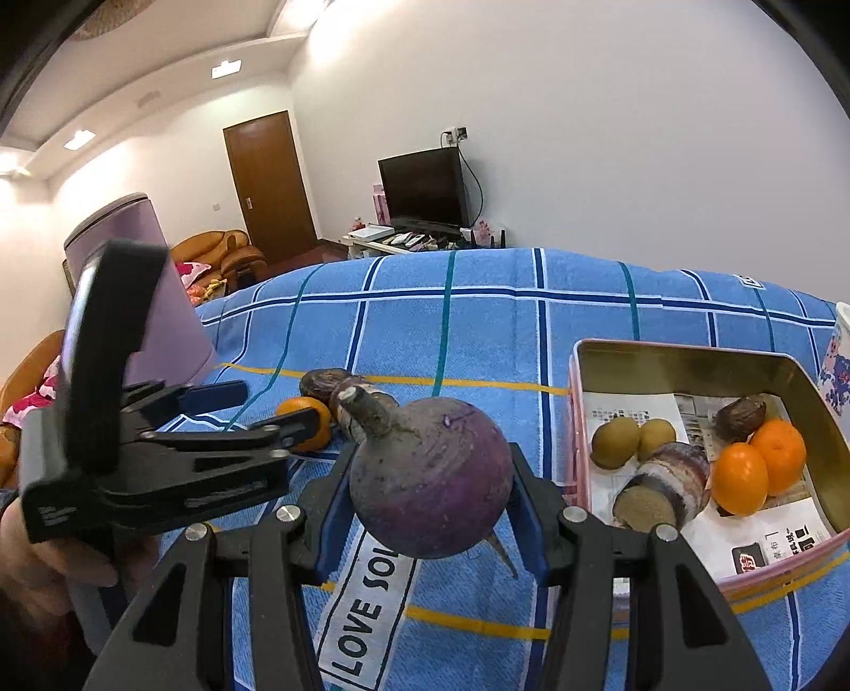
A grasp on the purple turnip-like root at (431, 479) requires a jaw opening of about 2 inches.
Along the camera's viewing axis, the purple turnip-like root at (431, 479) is 3 inches out.
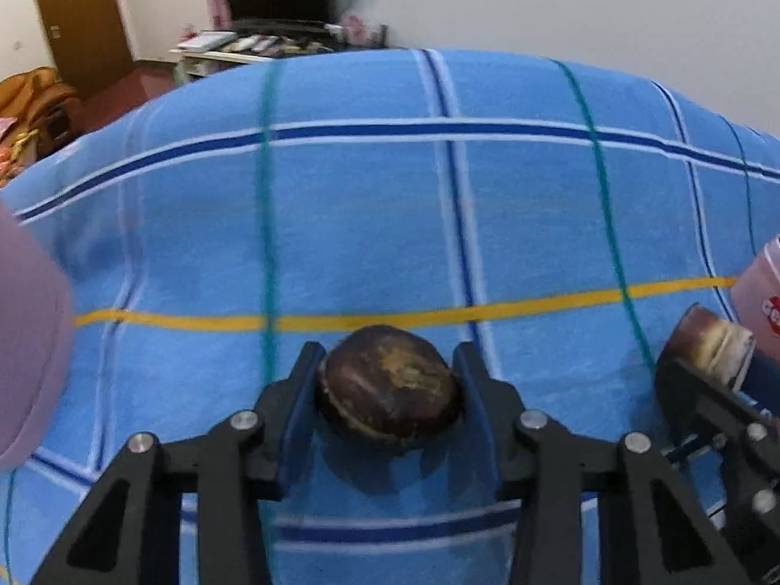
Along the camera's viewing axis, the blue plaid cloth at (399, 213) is 6 inches out.
